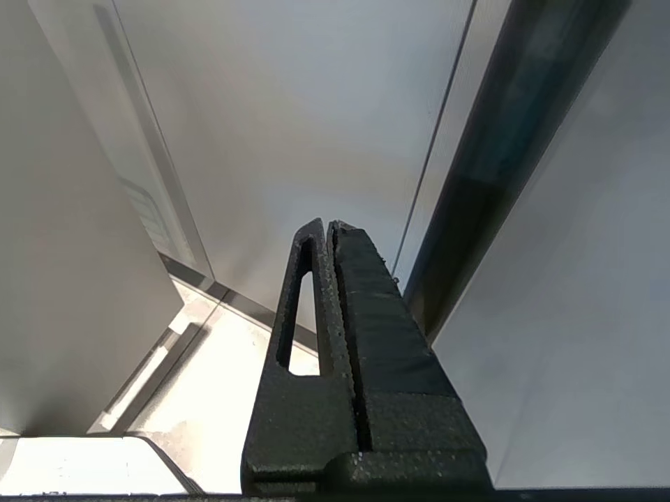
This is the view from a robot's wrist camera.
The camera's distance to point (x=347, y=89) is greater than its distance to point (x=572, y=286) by 2.4 inches.
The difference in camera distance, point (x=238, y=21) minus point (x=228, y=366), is -18.6 inches.
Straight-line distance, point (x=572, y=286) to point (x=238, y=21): 11.3 inches.
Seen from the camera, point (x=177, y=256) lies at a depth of 28.9 inches.
